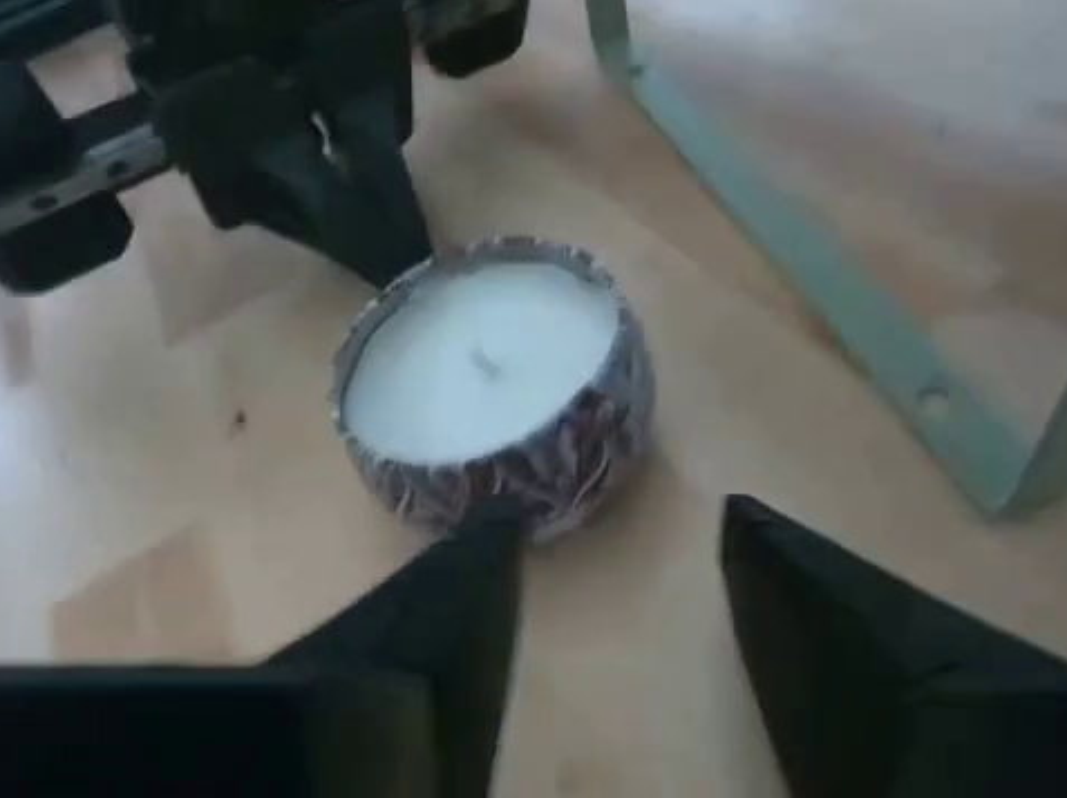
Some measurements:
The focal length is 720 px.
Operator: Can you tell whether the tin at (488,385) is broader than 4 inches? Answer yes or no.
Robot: no
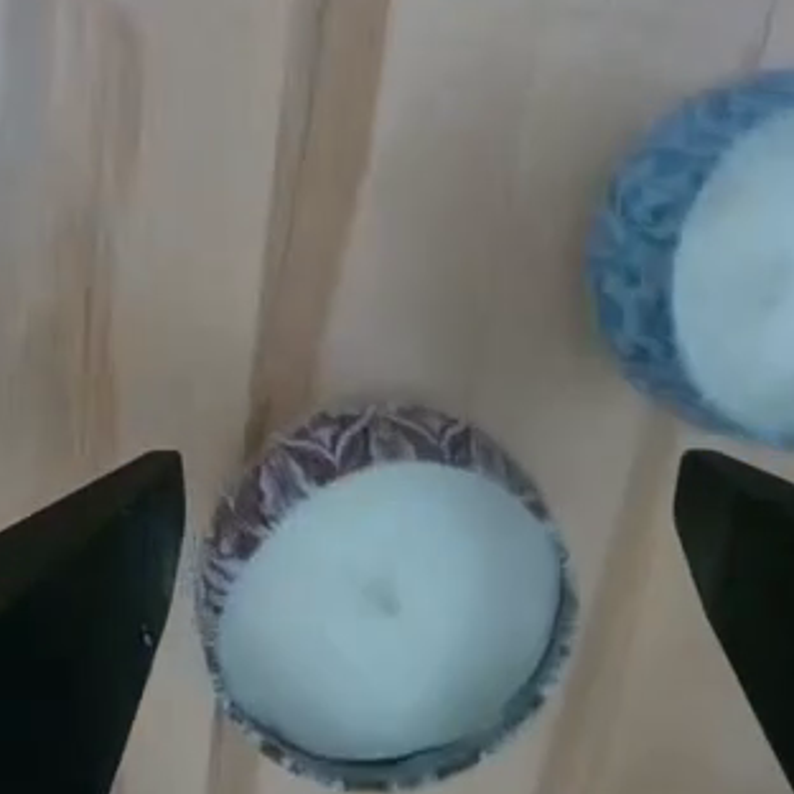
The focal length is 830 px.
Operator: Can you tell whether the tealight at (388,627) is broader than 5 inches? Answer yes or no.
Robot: no
